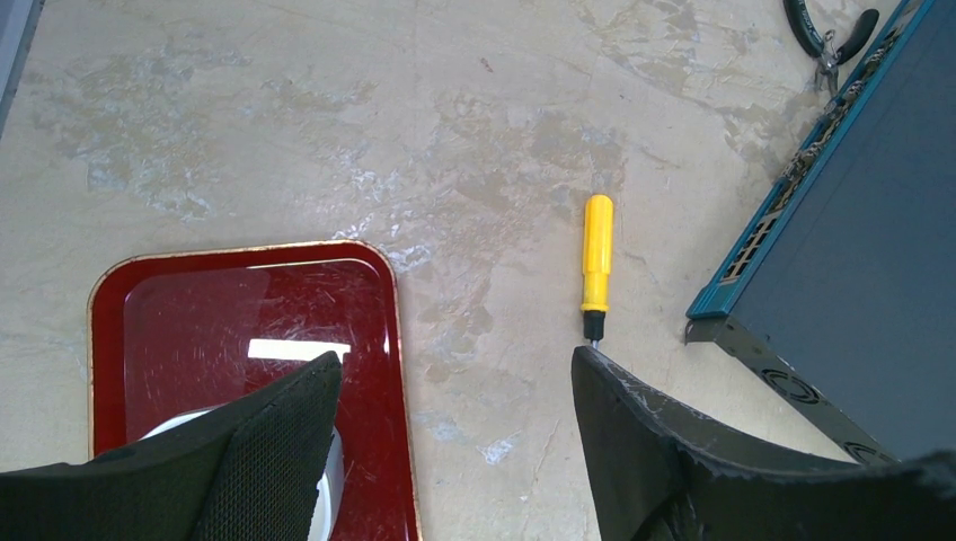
Am I, at my fingertips, closer than 50 cm to the screwdriver? (Y/N) Y.
